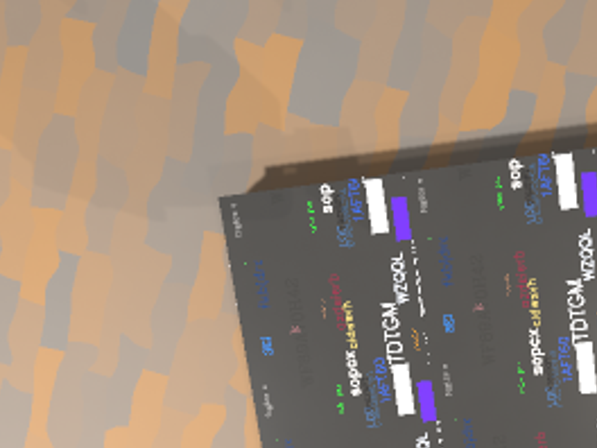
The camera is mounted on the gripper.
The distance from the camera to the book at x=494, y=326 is 0.35 m.
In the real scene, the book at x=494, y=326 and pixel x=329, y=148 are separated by 0.11 m, point to point.
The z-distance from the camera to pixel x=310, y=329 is 0.37 m.
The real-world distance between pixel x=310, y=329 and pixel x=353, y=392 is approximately 0.04 m.
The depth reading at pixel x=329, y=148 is 0.38 m.
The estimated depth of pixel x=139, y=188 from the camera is 0.41 m.
